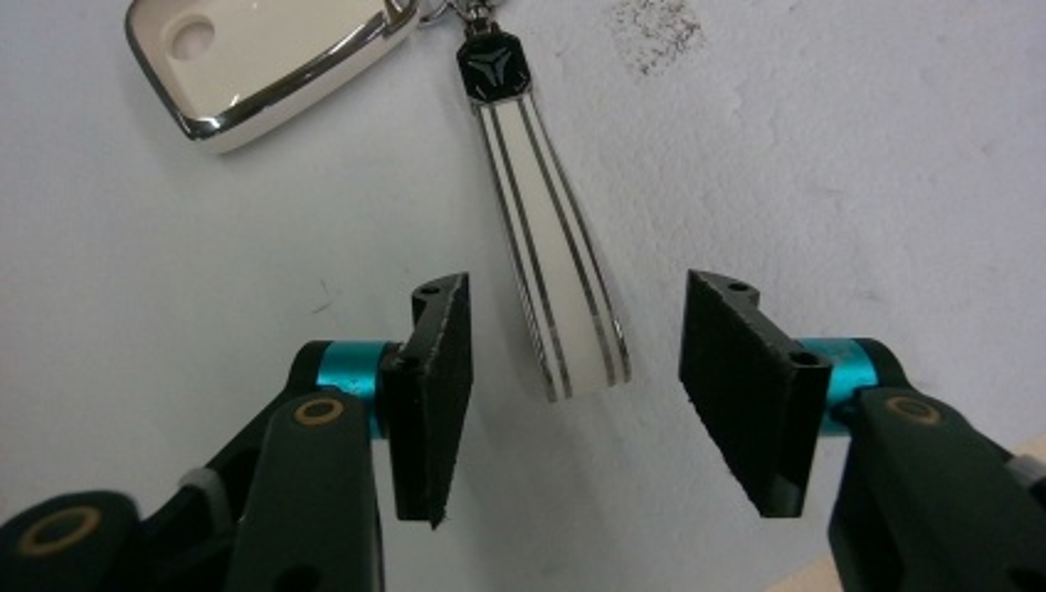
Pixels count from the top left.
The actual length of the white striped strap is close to 7.1 centimeters.
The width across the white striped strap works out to 1.7 centimeters.
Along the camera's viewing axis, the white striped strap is 11.9 centimeters out.
